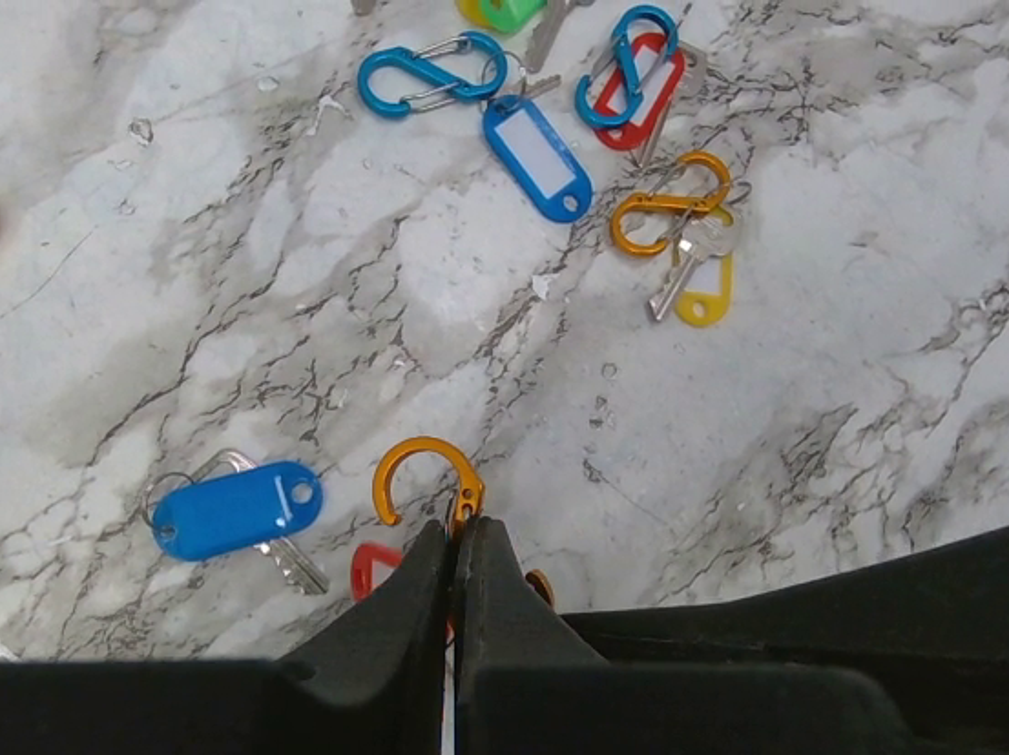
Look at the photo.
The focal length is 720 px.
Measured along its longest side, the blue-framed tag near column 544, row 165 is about 48mm.
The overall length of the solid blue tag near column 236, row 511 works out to 48mm.
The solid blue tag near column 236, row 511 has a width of 21mm.
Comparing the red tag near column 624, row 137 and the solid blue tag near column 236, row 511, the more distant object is the red tag.
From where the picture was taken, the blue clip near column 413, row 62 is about 234mm away.
